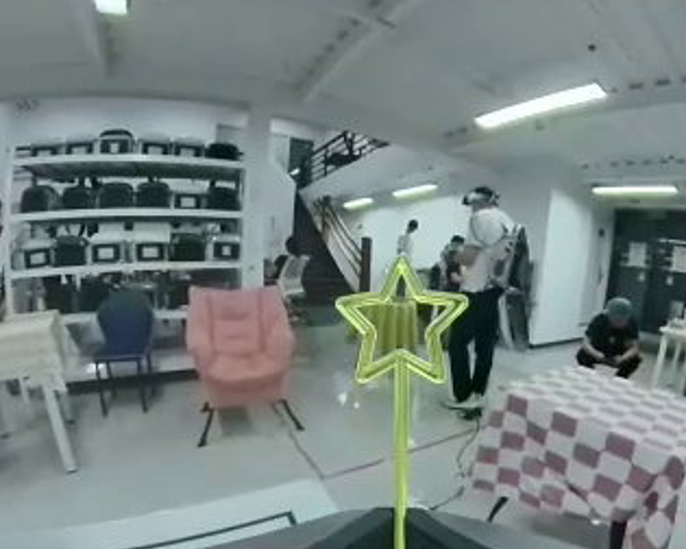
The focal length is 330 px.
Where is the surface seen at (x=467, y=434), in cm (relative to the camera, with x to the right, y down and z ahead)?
(81.3, 106.1, 192.1)

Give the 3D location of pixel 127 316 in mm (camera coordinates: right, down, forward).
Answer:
(-1690, 266, 2438)

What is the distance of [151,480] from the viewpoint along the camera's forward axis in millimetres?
1432

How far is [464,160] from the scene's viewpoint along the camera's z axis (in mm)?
4426

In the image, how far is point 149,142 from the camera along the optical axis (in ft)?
8.981

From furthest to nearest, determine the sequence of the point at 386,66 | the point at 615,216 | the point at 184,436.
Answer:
the point at 615,216 → the point at 386,66 → the point at 184,436

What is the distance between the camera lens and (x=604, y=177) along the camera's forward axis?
3938mm

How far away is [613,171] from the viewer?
3.824 metres

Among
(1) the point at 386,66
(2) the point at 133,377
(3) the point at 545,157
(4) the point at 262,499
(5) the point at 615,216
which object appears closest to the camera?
(4) the point at 262,499

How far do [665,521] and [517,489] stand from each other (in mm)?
517

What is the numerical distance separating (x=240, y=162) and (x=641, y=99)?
362.3cm

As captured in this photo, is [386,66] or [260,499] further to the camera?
[386,66]

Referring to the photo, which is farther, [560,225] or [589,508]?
[560,225]

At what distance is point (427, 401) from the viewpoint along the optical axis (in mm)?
2466

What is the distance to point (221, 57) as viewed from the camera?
2.919 metres

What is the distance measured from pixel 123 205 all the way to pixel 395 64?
2.610 m

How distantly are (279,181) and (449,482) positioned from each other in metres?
4.932

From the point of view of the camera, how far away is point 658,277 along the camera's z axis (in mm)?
4142

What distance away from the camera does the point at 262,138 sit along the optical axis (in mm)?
3433

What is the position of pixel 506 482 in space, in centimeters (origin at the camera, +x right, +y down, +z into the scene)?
(56.0, 72.2, 91.2)

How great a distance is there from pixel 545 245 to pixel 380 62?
3078mm

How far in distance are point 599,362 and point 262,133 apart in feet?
13.344
